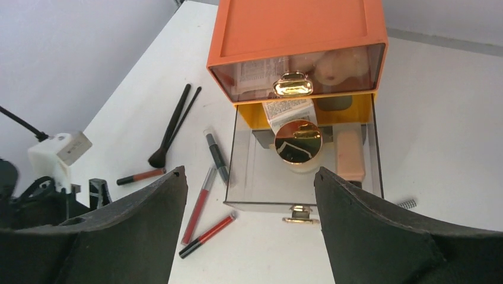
**Question:** Not the pixel distance, the real one: how far is the white box @ (x=289, y=109) from the peach stick @ (x=350, y=155)?
1: 16.6 cm
2: 8.7 cm
**Answer:** 2

**Question:** Could a parallel gripper set to 14 cm close around the round gold-lidded compact @ (x=298, y=142)?
1: Yes
2: No
**Answer:** 1

